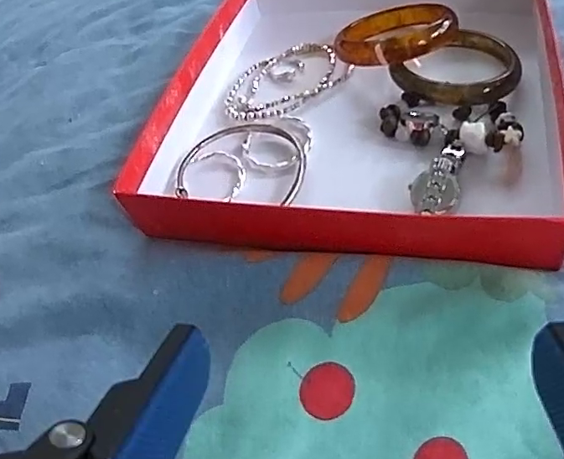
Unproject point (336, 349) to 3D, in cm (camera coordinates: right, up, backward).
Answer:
(2.1, -4.7, -19.9)

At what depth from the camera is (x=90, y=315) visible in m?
0.235

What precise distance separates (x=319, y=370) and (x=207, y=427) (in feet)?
0.168

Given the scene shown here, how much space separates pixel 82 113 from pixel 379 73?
197 millimetres

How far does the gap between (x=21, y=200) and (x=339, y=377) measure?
0.221 m

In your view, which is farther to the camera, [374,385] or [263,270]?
[263,270]

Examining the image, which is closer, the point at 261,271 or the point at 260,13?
the point at 261,271

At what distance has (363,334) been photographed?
0.200m

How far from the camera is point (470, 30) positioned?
28.7cm

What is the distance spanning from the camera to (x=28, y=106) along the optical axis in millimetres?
352

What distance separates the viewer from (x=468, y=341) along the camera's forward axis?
0.184m

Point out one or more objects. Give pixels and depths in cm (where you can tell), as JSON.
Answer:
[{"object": "amber bangle", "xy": [397, 31]}, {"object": "silver bead chain", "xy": [287, 81]}, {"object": "shallow red box", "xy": [345, 226], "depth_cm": 20.3}, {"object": "charm", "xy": [450, 138], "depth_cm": 24.3}, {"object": "dark green-brown bangle", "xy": [456, 73]}]

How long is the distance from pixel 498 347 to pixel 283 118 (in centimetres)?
17.3

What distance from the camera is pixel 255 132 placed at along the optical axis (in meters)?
0.287

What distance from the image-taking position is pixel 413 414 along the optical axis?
0.577 feet

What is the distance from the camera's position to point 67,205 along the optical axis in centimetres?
27.7

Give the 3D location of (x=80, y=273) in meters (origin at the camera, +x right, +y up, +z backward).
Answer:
(-0.104, -0.023, -0.250)

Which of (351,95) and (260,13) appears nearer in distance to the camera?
(351,95)
